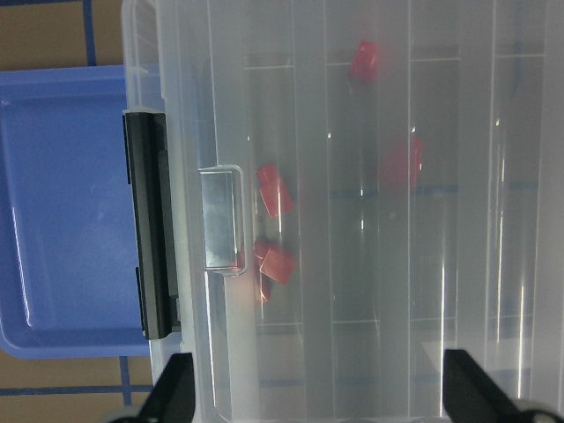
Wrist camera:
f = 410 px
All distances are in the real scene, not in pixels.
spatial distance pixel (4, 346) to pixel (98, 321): 4.1 in
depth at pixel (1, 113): 17.8 in
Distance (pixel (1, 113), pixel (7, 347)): 10.4 in
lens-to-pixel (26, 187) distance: 18.3 in
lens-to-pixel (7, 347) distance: 18.3 in
